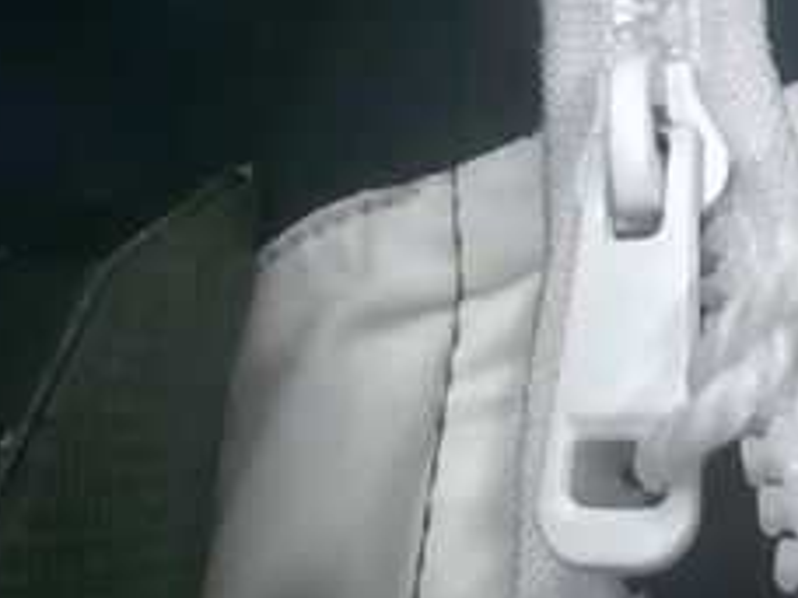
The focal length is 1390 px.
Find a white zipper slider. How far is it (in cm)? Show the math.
Pixel: (656, 159)
Edge pixels: (613, 572), (666, 64)
Apparent span = sqrt((666 - 613)^2 + (572 - 64)^2) = 511 px
Actual span: about 3.3 cm
Depth = focal length * actual span / apparent span = 1390 * 3.3 / 511 = 9.0 cm
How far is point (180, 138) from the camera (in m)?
0.10
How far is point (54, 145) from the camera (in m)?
0.10
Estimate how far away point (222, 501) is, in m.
0.09
